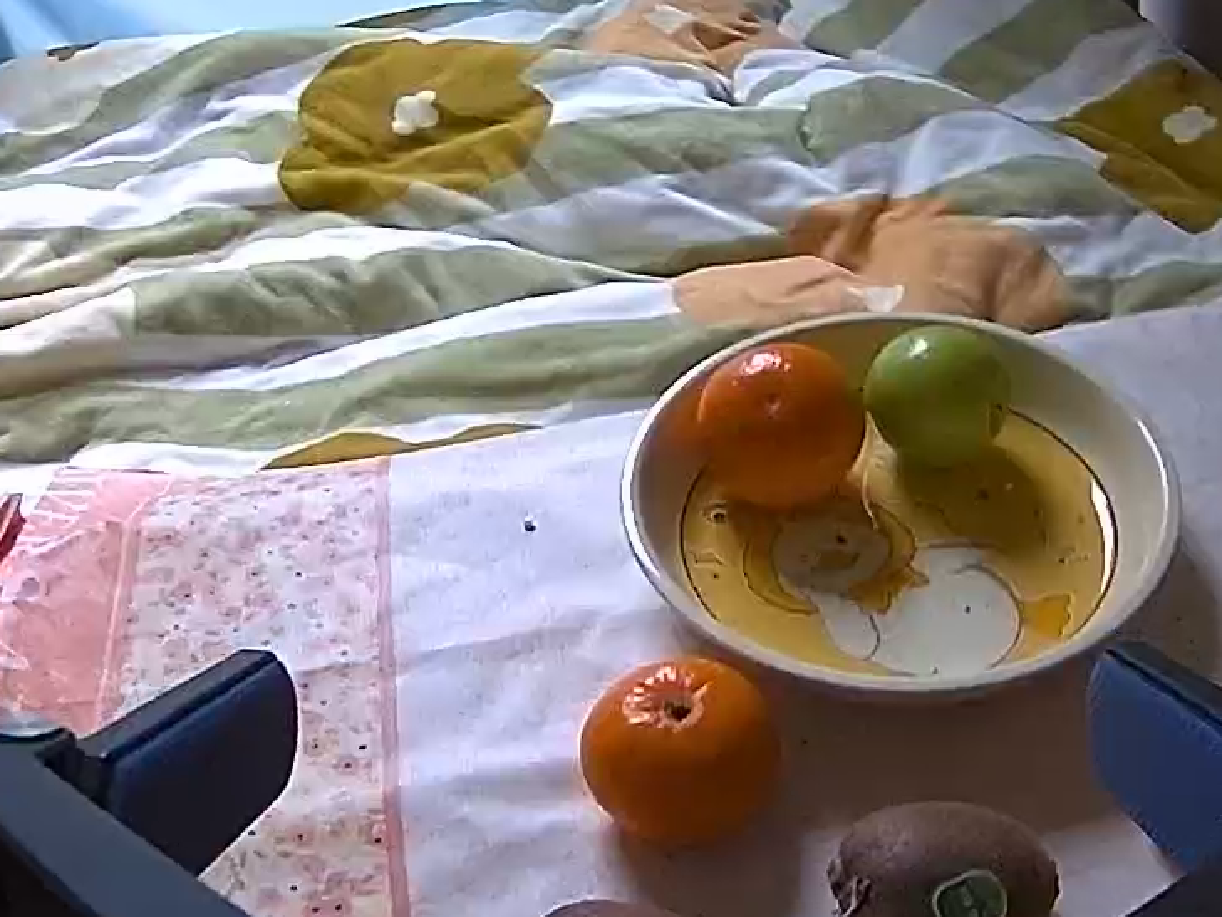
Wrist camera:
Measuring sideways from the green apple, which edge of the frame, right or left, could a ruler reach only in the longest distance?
left
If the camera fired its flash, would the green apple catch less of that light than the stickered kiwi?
yes
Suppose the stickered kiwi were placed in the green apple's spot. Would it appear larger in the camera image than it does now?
no
